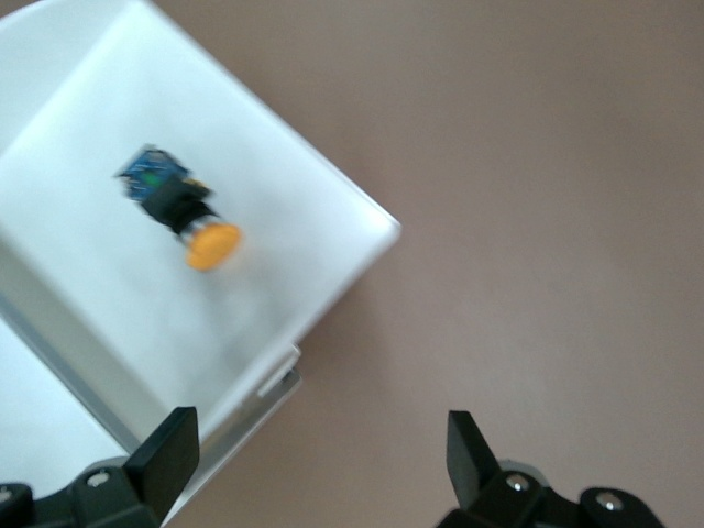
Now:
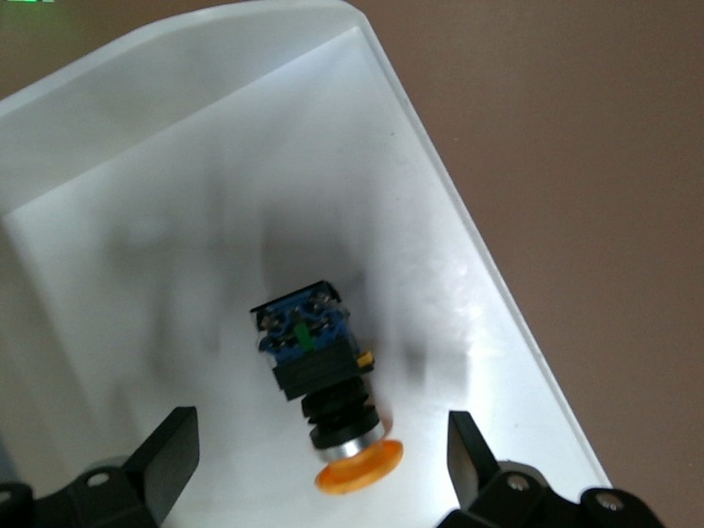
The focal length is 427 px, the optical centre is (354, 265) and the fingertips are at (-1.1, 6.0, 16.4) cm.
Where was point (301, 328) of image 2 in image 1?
[147, 175]
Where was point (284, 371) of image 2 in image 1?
[148, 203]
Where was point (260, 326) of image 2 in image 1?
[124, 184]
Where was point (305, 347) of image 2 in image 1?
[155, 186]
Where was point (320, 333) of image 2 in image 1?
[159, 174]
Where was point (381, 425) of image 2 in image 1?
[215, 216]
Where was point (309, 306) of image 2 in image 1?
[146, 161]
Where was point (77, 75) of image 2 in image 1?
out of view
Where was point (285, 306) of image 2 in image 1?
[132, 166]
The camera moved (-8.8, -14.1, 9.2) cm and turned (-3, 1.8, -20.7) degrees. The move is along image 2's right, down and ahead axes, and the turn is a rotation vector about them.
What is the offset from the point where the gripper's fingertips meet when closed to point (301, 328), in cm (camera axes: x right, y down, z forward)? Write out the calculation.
Match in image 1: (147, 175)
Lens distortion: small
With the camera's turn undone = (147, 175) rotated by (3, -1.8, 20.7) degrees = (178, 78)
Disparity in y = 78 - 328 = -250 px
Pixels from centre = 78 - 265 = -187 px
Depth = (focal length * move down - pixels from centre * move ahead) / disparity = (427 * (-14.1) - (-187) * 9.2) / (-250) = (-6020.7 - (-1720.4)) / (-250) = -4300.3 / (-250) = 17.2 cm
Right of the camera = (x - centre x) * depth / focal length = (301 - 354) * 17.2 / 427 = -2.1 cm
Down from the camera = (y - centre y) * depth / focal length = (328 - 265) * 17.2 / 427 = 2.5 cm
Offset = (right, down, depth) - fingertips = (-2.1, 2.5, 17.2) - (-1.1, 6.0, 16.4) = (-1.0, -3.5, 0.8) cm
If I closed now, would that point be between the fingertips? no
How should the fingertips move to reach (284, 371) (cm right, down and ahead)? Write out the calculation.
Match in image 1: (148, 203)
Lens distortion: small
With the camera's turn undone = (148, 203) rotated by (3, -1.8, 20.7) degrees = (169, 106)
Disparity in y = 106 - 371 = -265 px
Pixels from centre = 106 - 265 = -159 px
Depth = (focal length * move down - pixels from centre * move ahead) / disparity = (427 * (-14.1) - (-159) * 9.2) / (-265) = (-6020.7 - (-1462.8)) / (-265) = -4557.9 / (-265) = 17.2 cm
Right of the camera = (x - centre x) * depth / focal length = (284 - 354) * 17.2 / 427 = -2.8 cm
Down from the camera = (y - centre y) * depth / focal length = (371 - 265) * 17.2 / 427 = 4.3 cm
Offset = (right, down, depth) - fingertips = (-2.8, 4.3, 17.2) - (-1.1, 6.0, 16.4) = (-1.7, -1.7, 0.8) cm
If I closed now, would that point be between the fingertips? maybe
